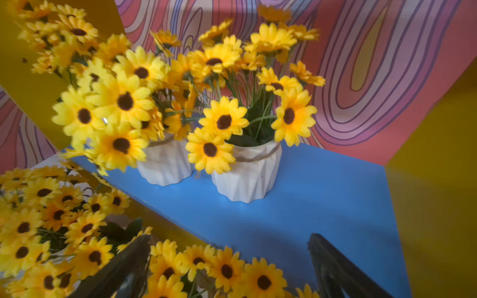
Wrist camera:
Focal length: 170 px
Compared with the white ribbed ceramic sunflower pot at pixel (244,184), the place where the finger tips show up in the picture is lower.
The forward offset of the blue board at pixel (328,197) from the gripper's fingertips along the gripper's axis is 0.107 m.
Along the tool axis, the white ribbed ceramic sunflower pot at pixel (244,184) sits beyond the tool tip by 0.092 m.
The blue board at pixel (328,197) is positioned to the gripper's right.
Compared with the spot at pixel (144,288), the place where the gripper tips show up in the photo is higher.
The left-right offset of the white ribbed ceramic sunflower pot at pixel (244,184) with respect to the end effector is 0.014 m right.
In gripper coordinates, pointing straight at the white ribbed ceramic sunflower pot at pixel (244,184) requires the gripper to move down.
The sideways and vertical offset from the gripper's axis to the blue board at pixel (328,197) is 0.127 m right and 0.062 m down.
